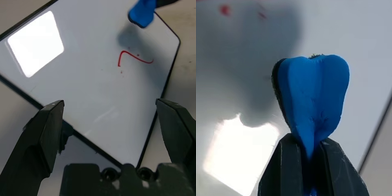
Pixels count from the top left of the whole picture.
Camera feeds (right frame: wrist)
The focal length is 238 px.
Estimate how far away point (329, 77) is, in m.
0.110
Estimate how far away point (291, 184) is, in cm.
8.9
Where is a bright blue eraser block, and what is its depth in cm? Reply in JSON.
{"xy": [313, 99], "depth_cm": 11.0}
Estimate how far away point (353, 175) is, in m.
0.094
